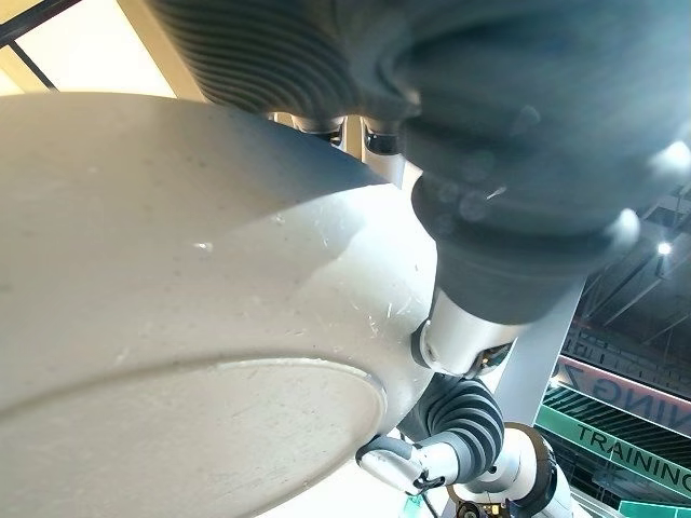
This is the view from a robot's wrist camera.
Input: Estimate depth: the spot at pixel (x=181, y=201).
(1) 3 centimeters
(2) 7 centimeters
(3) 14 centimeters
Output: 2
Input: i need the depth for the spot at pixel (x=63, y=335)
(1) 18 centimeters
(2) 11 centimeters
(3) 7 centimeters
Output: 3
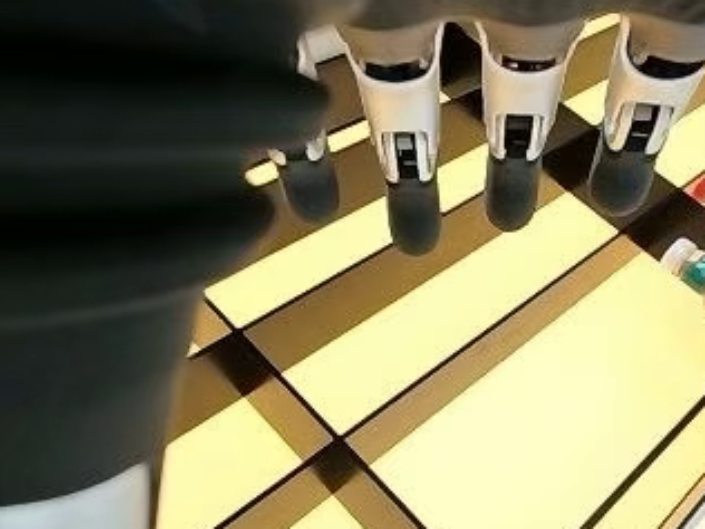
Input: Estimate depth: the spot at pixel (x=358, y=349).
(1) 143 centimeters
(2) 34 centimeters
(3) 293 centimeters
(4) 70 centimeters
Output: 4
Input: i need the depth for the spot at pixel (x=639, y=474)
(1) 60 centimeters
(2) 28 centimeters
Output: 1
